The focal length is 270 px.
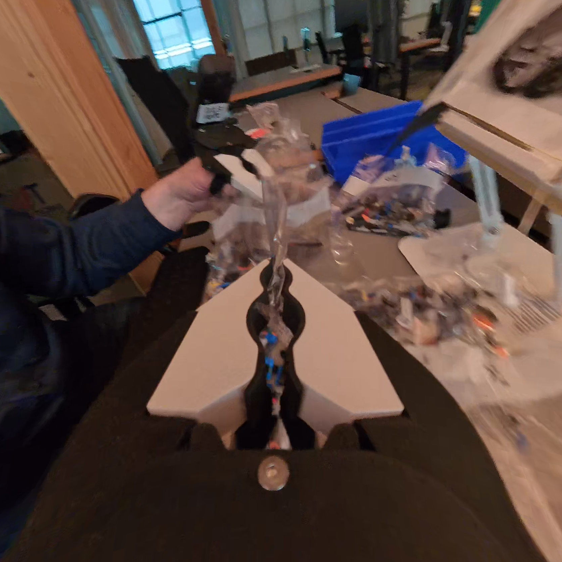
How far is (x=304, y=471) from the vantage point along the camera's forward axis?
0.161 ft

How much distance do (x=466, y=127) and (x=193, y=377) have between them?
353 millimetres

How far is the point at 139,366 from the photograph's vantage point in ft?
0.239

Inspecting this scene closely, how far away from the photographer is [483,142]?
0.254 metres

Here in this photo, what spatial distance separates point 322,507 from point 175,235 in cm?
48.4

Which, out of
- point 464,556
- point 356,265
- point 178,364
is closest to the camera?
point 464,556

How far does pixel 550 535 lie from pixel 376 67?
2011 millimetres

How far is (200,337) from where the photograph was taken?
0.271ft

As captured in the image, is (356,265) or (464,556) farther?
(356,265)

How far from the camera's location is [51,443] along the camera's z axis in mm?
368

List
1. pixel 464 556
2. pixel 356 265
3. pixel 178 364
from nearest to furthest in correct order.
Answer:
pixel 464 556
pixel 178 364
pixel 356 265

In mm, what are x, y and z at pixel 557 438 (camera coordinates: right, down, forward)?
(222, 127, 219)

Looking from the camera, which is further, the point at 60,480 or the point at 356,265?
the point at 356,265

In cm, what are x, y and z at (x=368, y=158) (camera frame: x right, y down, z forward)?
(17.9, -25.4, 56.7)

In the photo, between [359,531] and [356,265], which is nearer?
[359,531]

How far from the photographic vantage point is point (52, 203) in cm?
245.2

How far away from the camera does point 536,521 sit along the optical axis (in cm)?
18.9

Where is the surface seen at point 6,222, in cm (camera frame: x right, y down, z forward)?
(-39.7, -8.4, 38.3)

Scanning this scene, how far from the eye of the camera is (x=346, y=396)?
0.219ft

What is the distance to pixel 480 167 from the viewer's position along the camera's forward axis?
1.125 feet

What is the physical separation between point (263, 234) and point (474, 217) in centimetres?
36.8

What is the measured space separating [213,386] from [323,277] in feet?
1.185
